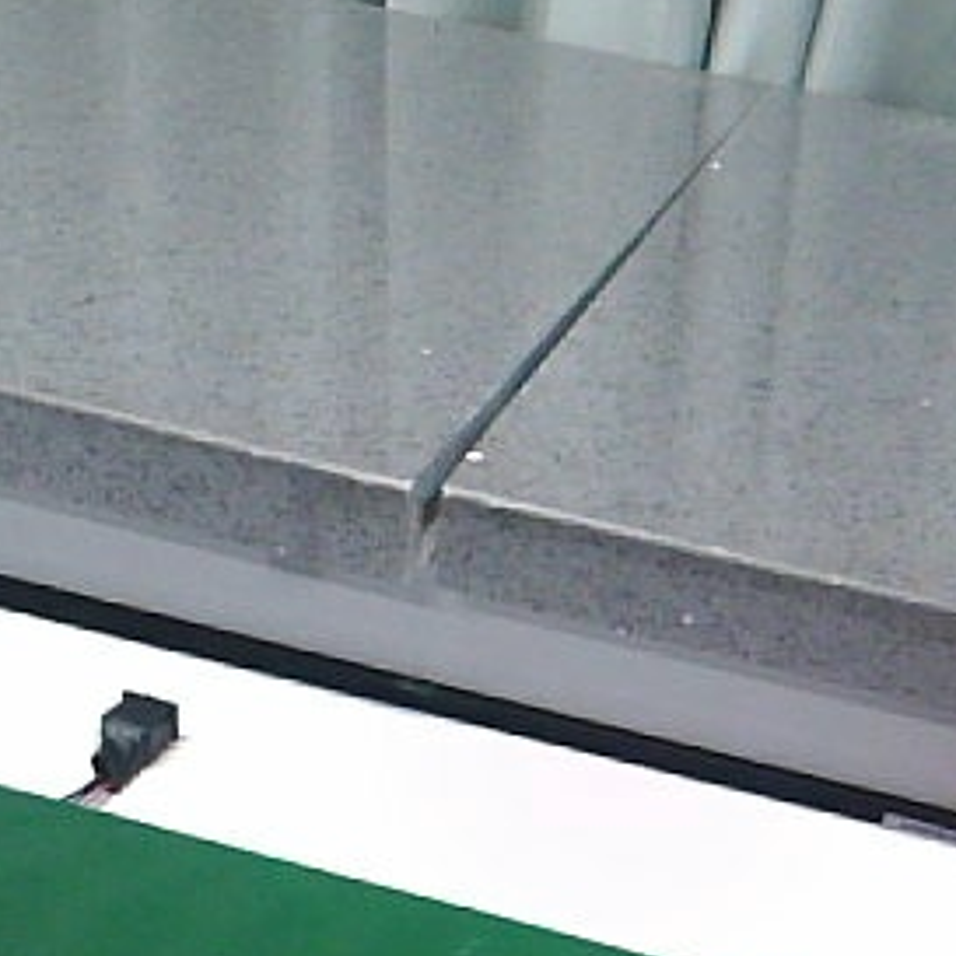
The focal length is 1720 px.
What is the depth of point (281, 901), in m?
0.436
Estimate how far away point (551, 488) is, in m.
0.588
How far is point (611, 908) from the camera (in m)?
0.557
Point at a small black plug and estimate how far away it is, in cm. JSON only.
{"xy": [141, 726], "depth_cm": 59.4}
